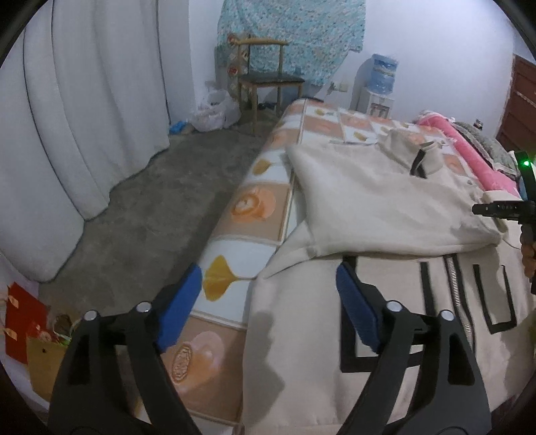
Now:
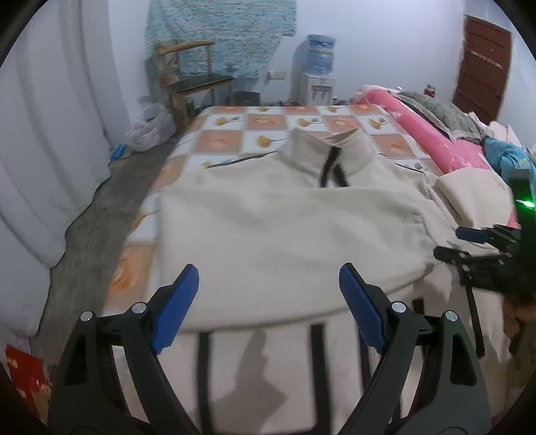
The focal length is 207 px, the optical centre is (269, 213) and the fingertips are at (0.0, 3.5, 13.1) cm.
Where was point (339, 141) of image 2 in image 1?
[424, 147]
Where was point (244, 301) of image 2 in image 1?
[379, 235]
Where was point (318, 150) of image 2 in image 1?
[410, 149]
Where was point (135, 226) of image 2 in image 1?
[256, 172]
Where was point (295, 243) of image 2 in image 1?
[404, 207]
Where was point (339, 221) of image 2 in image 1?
[426, 201]
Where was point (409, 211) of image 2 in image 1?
[468, 206]
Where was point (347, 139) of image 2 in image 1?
[428, 146]
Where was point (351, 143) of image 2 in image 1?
[431, 150]
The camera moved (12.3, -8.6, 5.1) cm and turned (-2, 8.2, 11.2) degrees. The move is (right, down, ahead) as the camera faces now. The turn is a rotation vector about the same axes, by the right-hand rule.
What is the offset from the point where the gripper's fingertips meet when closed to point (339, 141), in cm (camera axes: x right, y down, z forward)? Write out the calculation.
Match in image 1: (424, 147)
Lens distortion: too large to triangulate
Depth by eye ~ 31.5 cm
Right of the camera ~ 11.7 cm
Down from the camera ~ -12.1 cm
From the fingertips = (right, down, depth) - fingertips = (11.7, -12.1, 31.5) - (0.0, 3.5, 13.1) = (11.7, -15.6, 18.4) cm
If I closed now, would that point be between the fingertips? no
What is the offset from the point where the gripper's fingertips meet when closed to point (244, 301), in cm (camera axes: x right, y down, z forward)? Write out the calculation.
Match in image 1: (379, 235)
Lens distortion: too large to triangulate
Depth by eye ~ 17.9 cm
Right of the camera ~ -2.3 cm
Down from the camera ~ 8.2 cm
From the fingertips = (right, down, depth) - fingertips = (-2.3, 8.2, 17.9) - (0.0, 3.5, 13.1) = (-2.3, 4.7, 4.8) cm
If I closed now, would that point be between the fingertips? no
